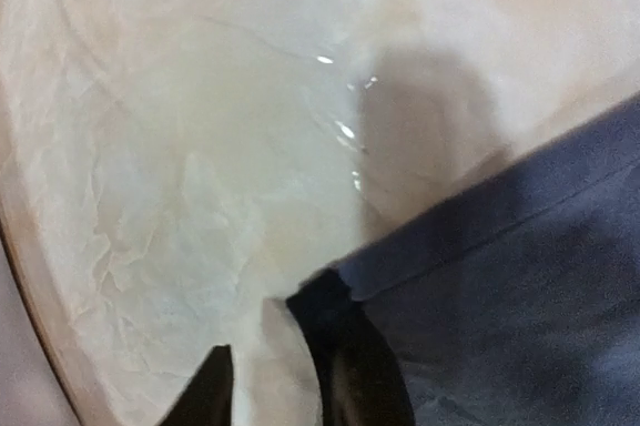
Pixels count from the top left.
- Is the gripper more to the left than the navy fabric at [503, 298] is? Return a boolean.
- true
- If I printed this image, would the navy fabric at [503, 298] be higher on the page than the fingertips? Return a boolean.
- true
